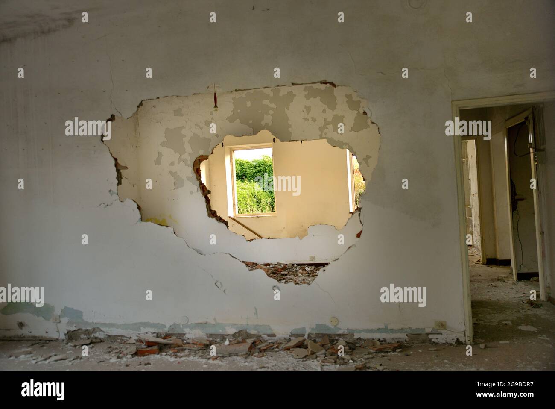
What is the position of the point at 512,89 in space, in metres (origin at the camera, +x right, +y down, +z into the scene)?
(2.01, -0.98, 3.34)

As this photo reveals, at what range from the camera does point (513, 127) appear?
18.2 feet

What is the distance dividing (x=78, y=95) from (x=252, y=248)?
2.99 m

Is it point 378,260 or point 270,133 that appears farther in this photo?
point 270,133

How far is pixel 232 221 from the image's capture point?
25.7ft

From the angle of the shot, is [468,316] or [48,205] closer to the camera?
[468,316]

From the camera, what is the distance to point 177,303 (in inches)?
155

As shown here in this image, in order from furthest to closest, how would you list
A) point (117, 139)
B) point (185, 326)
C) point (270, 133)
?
point (270, 133) > point (117, 139) > point (185, 326)

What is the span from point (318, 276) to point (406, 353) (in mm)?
984

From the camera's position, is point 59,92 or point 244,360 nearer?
point 244,360

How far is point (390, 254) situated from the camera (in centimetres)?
354

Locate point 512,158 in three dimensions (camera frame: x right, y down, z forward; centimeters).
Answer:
(336, -65, 559)

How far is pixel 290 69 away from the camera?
369 cm

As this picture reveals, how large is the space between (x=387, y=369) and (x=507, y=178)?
12.2 feet

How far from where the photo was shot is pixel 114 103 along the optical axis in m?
4.02

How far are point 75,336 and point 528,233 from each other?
5.89m

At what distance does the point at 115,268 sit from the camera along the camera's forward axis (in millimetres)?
4016

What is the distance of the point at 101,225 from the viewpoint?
4035 millimetres

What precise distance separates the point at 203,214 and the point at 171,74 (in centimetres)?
151

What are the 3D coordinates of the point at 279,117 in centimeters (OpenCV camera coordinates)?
(3, -114, 510)

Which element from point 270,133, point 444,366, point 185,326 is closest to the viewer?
point 444,366

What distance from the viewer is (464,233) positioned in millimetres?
3416

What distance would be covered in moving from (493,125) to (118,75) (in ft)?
18.5
